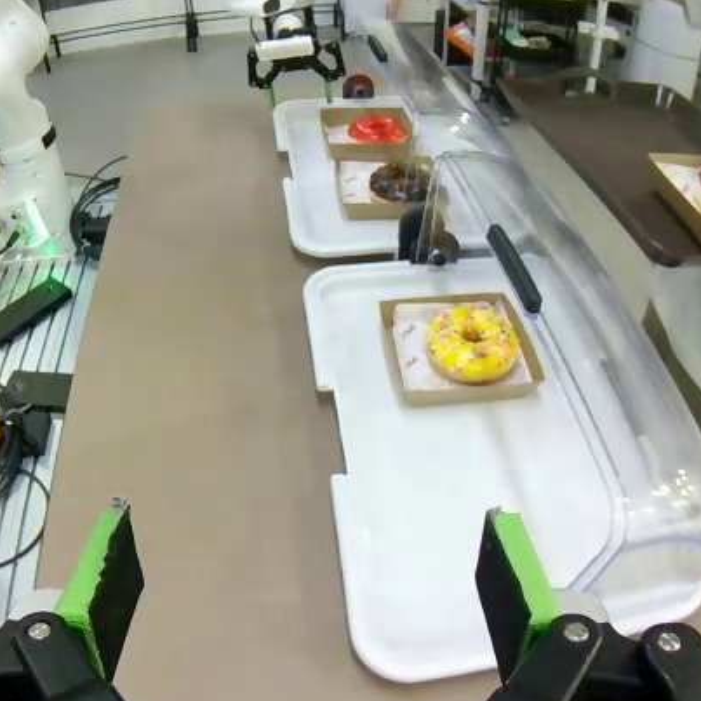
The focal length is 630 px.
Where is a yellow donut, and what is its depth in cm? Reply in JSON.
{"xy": [472, 340], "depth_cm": 61.6}
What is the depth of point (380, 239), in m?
0.768
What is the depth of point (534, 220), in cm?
48.0
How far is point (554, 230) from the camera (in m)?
0.477
